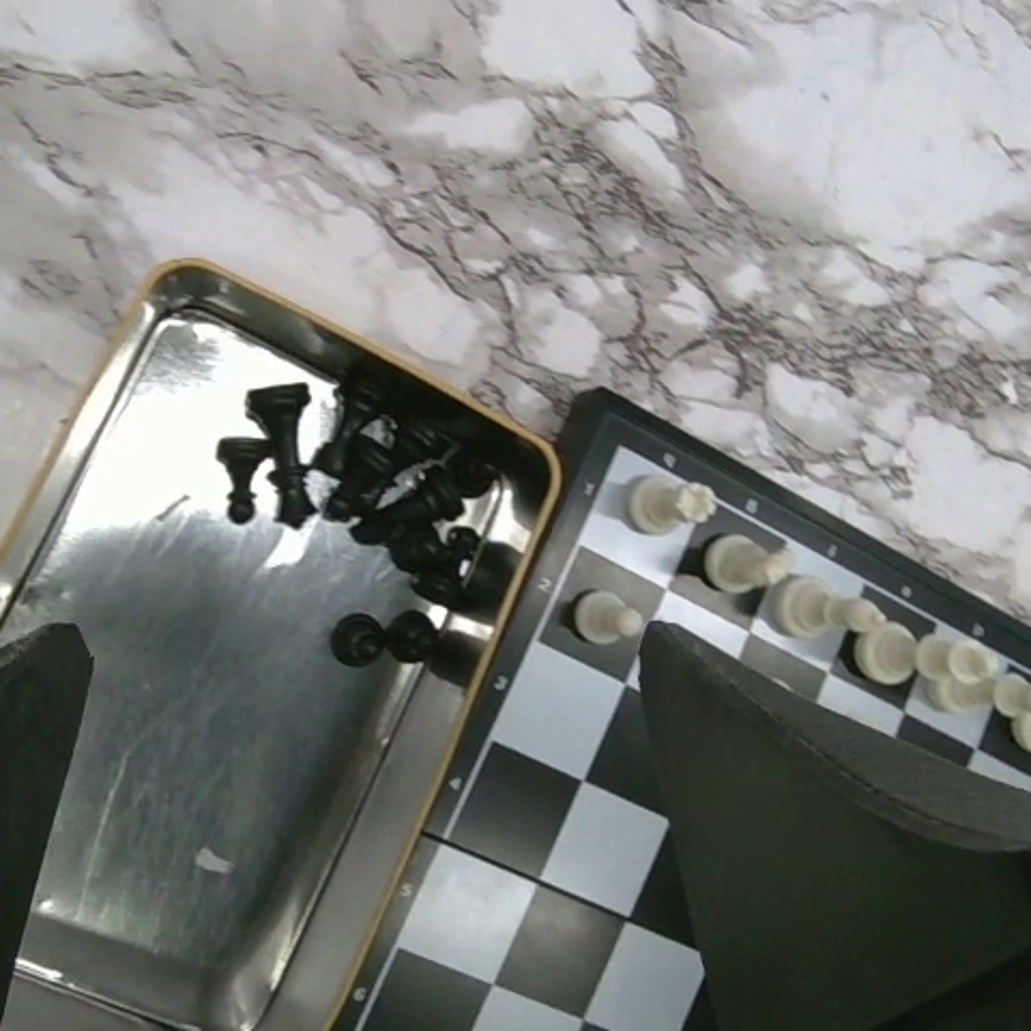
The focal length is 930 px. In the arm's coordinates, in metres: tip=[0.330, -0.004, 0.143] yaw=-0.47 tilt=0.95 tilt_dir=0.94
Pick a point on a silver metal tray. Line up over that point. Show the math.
Silver metal tray: pixel (260, 752)
Going straight down, the gripper lands at: (280, 617)
Offset right in the picture ≈ -0.006 m
Offset up in the picture ≈ -0.039 m
Picture right, in the arm's axes = (cos(yaw), sin(yaw)) = (cos(-0.47), sin(-0.47)) = (0.892, -0.453)
Picture up, in the arm's axes = (-sin(yaw), cos(yaw)) = (0.453, 0.892)
Move = offset right × picture right + offset up × picture up = -0.006 × (0.892, -0.453) + (-0.039) × (0.453, 0.892) = (-0.023, -0.032) m
New position = tip + move = (0.330, -0.004) + (-0.023, -0.032) = (0.307, -0.036) m
Length of the move = √((-0.023)² + (-0.032)²) = 0.039 m
Already lined up (within 0.02 m)? 0.039 ≥ 0.02, so no
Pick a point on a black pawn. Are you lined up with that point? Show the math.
Black pawn: pixel (241, 452)
Going straight down, the gripper lands at: (280, 617)
Offset right in the picture ≈ -0.012 m
Offset up in the picture ≈ 0.046 m
Picture right, in the arm's axes = (cos(yaw), sin(yaw)) = (cos(-0.47), sin(-0.47)) = (0.892, -0.453)
Picture up, in the arm's axes = (-sin(yaw), cos(yaw)) = (0.453, 0.892)
Move = offset right × picture right + offset up × picture up = -0.012 × (0.892, -0.453) + 0.046 × (0.453, 0.892) = (0.010, 0.046) m
New position = tip + move = (0.330, -0.004) + (0.010, 0.046) = (0.340, 0.042) m
Length of the move = √(0.010² + 0.046²) = 0.047 m
Lined up (within 0.02 m)? 0.047 ≥ 0.02, so no
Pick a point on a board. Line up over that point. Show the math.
Board: pixel (533, 939)
Going straight down, the gripper lands at: (280, 617)
Offset right in the picture ≈ 0.073 m
Offset up in the picture ≈ -0.095 m
Picture right, in the arm's axes = (cos(yaw), sin(yaw)) = (cos(-0.47), sin(-0.47)) = (0.892, -0.453)
Picture up, in the arm's axes = (-sin(yaw), cos(yaw)) = (0.453, 0.892)
Move = offset right × picture right + offset up × picture up = 0.073 × (0.892, -0.453) + (-0.095) × (0.453, 0.892) = (0.022, -0.118) m
New position = tip + move = (0.330, -0.004) + (0.022, -0.118) = (0.352, -0.122) m
Length of the move = √(0.022² + (-0.118)²) = 0.120 m
Already lined up (within 0.02 m)? 0.120 ≥ 0.02, so no
